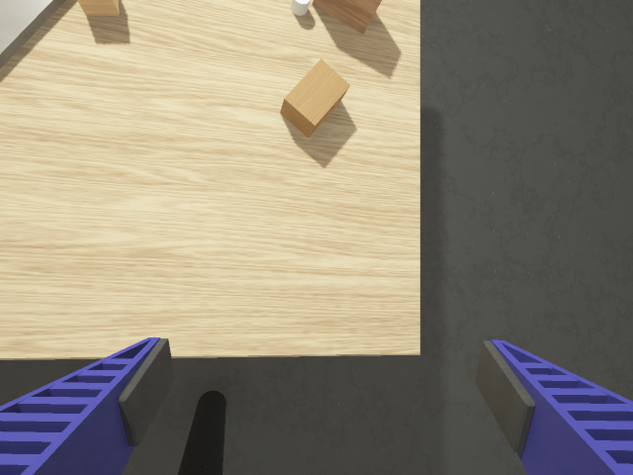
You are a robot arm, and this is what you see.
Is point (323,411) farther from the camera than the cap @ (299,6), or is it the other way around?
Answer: Point (323,411)
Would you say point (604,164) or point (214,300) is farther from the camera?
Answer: Point (604,164)
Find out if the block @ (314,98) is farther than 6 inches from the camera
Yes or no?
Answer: Yes
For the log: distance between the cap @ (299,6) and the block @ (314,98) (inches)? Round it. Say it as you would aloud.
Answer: Five inches
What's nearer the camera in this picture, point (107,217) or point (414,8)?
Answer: Point (107,217)
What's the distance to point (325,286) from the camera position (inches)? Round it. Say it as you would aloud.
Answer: Fifteen inches
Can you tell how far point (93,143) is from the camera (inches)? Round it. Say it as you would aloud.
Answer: Fourteen inches
